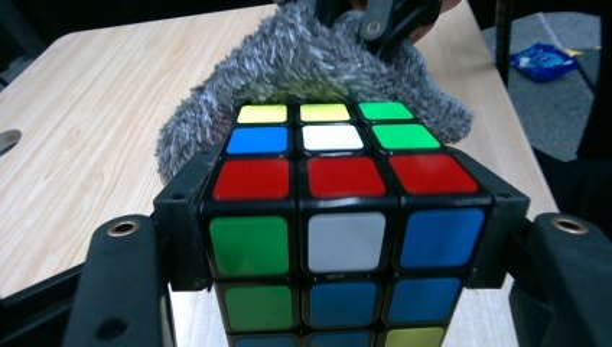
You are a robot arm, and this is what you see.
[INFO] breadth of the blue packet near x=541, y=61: 17cm.
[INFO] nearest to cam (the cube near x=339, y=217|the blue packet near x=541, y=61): The cube.
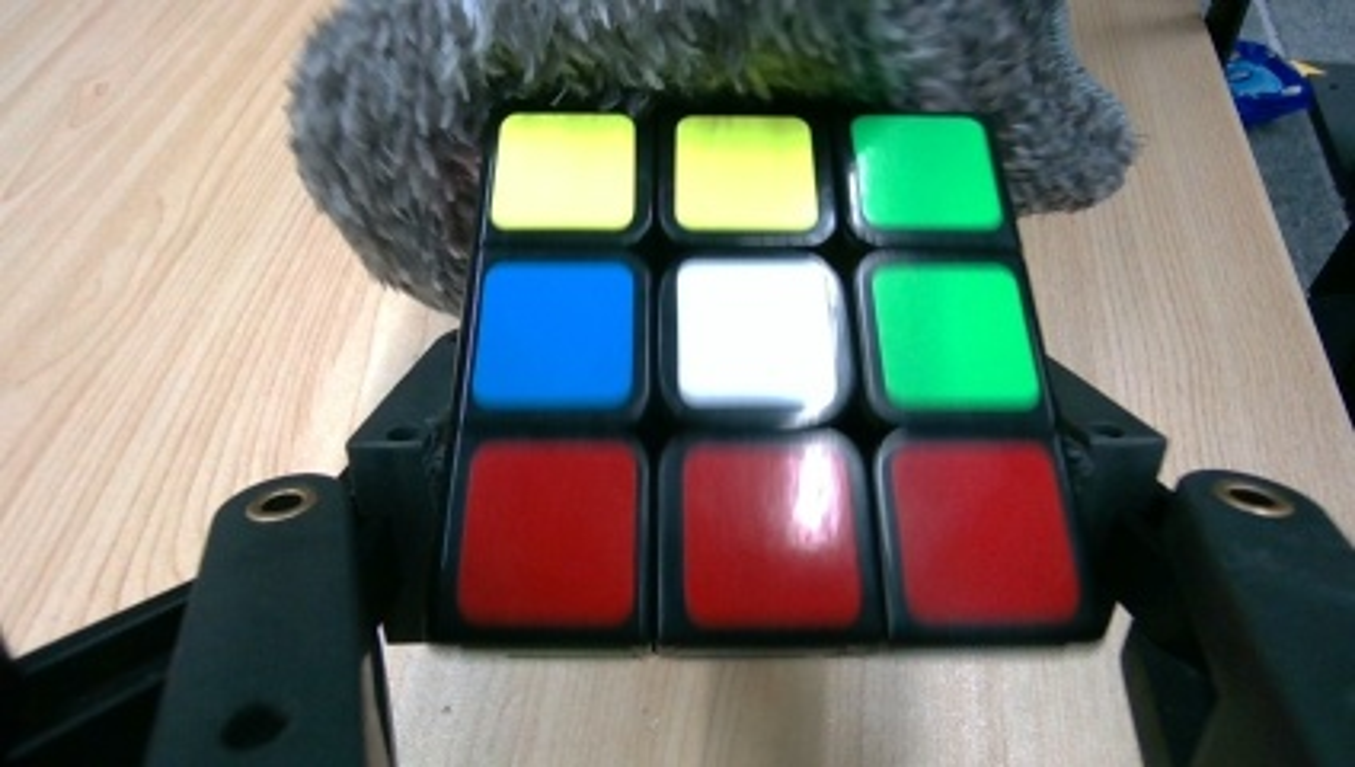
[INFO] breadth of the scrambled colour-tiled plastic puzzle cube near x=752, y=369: 6cm.
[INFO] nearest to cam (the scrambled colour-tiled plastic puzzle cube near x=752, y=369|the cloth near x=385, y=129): The scrambled colour-tiled plastic puzzle cube.
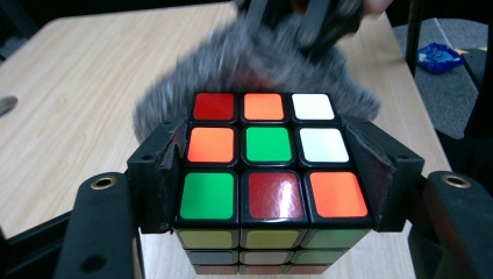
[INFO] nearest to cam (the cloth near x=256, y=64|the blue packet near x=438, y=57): The cloth.
